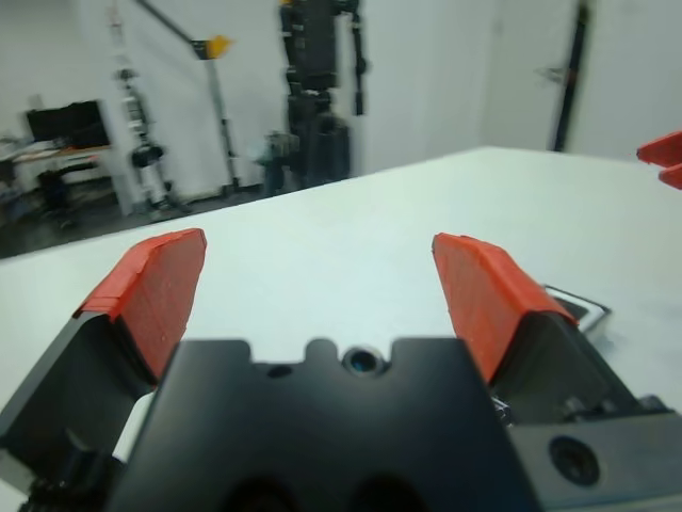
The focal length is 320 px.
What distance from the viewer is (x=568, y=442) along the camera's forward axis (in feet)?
0.154
